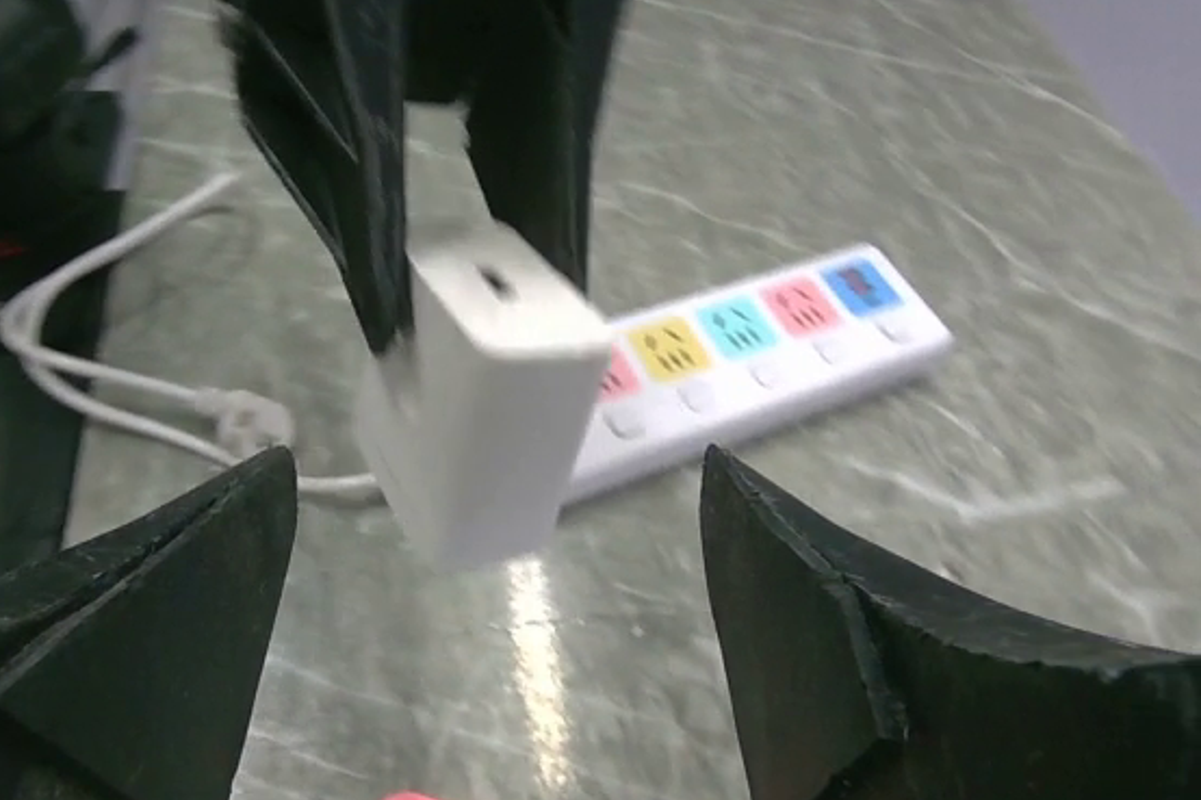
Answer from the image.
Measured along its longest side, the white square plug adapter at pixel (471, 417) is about 3 in.
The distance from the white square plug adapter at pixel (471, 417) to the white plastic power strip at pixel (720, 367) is 12 in.
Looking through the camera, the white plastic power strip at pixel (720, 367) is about 17 in away.
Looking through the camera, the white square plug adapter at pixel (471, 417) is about 6 in away.
